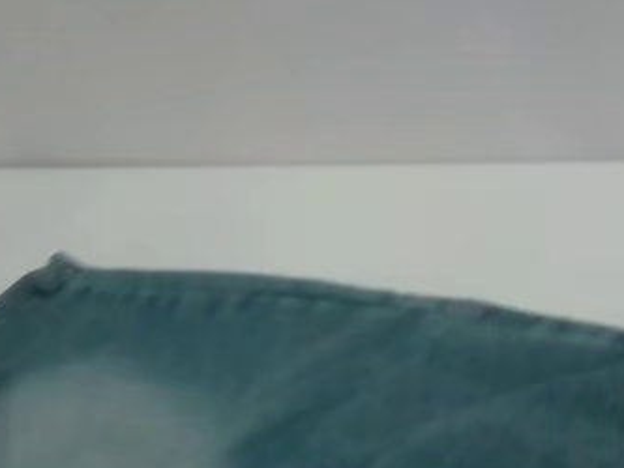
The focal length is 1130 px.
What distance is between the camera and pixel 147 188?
2.170 feet

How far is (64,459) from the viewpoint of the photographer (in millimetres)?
404

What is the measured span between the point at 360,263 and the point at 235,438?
0.405 feet

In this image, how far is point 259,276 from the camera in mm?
473

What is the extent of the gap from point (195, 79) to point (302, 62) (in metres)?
0.083

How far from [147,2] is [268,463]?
0.312 m

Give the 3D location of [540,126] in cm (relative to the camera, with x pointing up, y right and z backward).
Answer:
(4.6, 9.8, -48.8)

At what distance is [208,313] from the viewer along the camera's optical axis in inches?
18.20

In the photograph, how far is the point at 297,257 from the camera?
50.7 cm

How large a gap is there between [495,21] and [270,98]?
153 mm

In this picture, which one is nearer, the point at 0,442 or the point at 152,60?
the point at 0,442

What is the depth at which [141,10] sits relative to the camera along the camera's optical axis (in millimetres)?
602

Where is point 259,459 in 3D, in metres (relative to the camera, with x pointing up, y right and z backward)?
(-0.073, -0.017, -0.364)

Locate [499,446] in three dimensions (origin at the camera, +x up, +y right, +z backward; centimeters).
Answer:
(-6.2, 5.4, -33.0)

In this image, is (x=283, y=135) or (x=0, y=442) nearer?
(x=0, y=442)

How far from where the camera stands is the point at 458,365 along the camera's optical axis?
0.375 metres

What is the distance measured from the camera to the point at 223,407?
397mm

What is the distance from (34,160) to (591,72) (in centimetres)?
42.1

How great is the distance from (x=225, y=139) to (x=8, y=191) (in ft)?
0.645

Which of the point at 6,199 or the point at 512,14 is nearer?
the point at 512,14

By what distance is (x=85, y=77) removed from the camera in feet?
2.189
